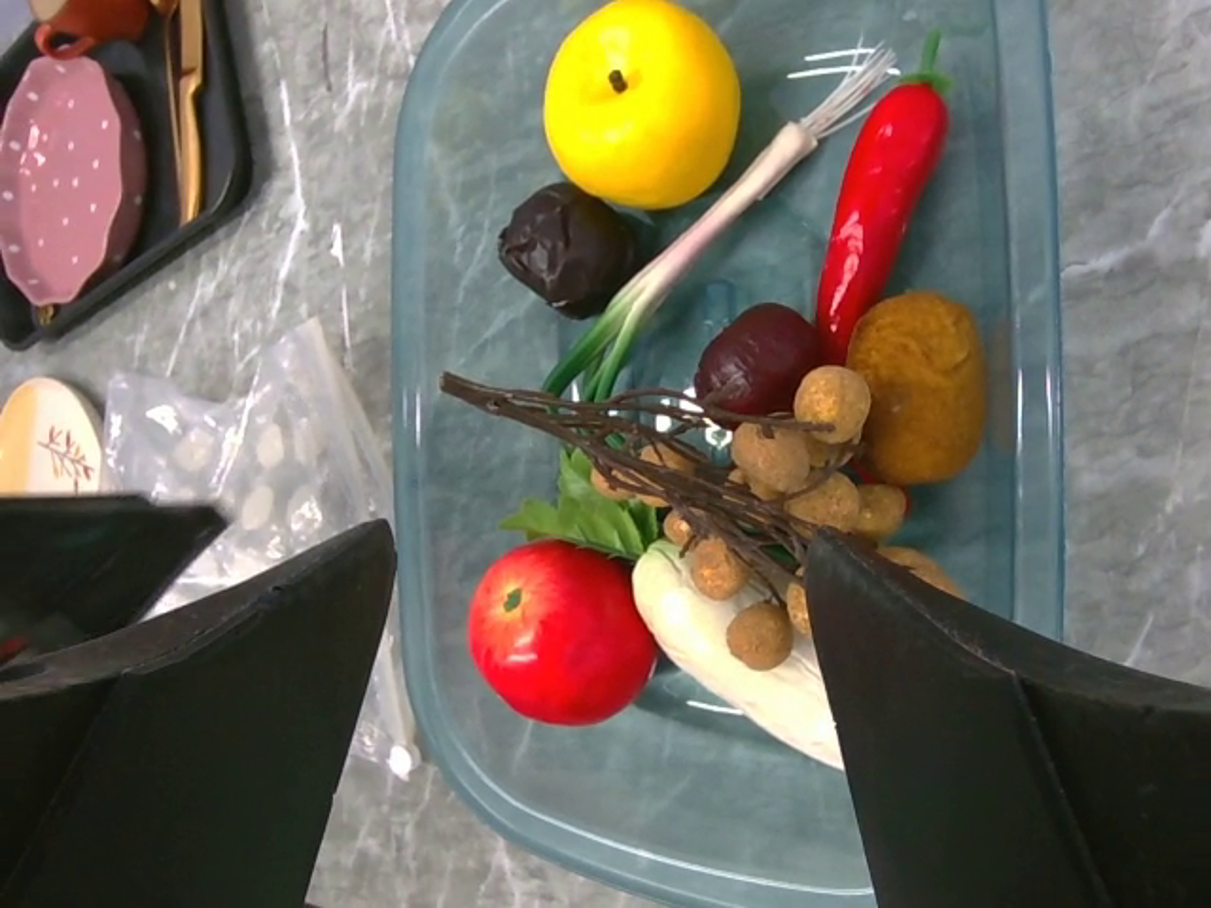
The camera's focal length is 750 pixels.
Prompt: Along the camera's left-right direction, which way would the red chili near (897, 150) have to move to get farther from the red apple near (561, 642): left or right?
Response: Right.

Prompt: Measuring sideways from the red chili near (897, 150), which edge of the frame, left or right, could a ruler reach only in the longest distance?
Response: Left.

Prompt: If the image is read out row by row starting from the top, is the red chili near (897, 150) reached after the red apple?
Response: No.

